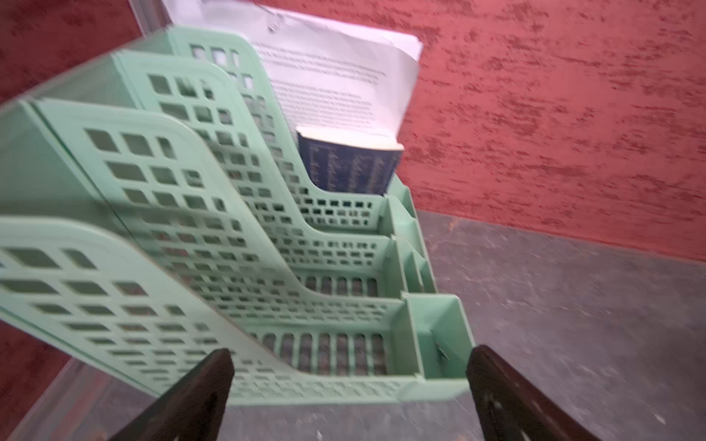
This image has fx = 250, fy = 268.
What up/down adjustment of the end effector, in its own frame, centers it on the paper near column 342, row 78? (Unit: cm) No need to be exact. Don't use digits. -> nine centimetres up
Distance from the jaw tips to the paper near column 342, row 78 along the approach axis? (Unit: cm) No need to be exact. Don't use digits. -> twenty-three centimetres
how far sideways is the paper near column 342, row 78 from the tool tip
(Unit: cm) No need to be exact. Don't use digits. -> one centimetre to the left
